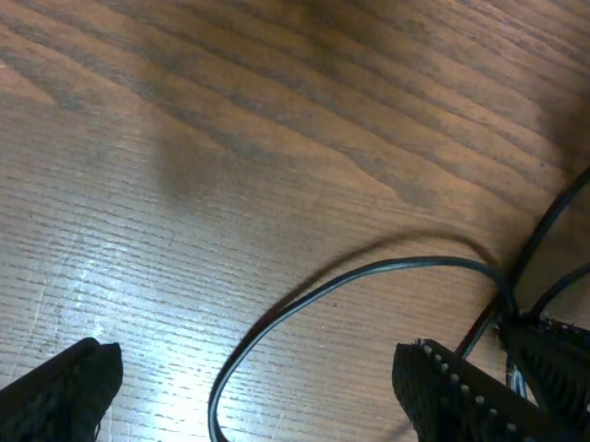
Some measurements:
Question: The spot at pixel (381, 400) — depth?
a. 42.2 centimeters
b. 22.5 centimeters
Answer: b.

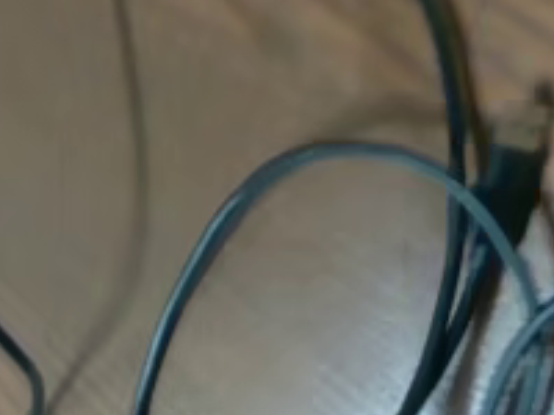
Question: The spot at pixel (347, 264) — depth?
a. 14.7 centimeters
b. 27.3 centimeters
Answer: b.

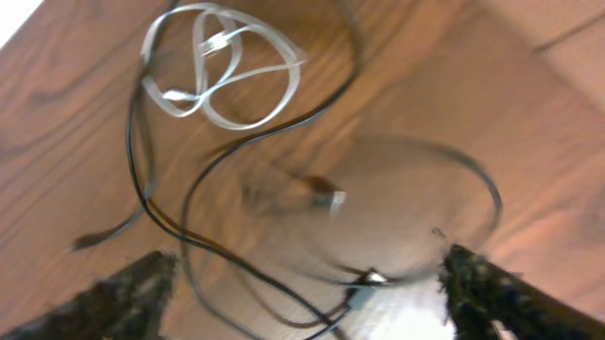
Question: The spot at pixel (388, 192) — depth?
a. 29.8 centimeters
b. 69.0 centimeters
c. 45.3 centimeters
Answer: a.

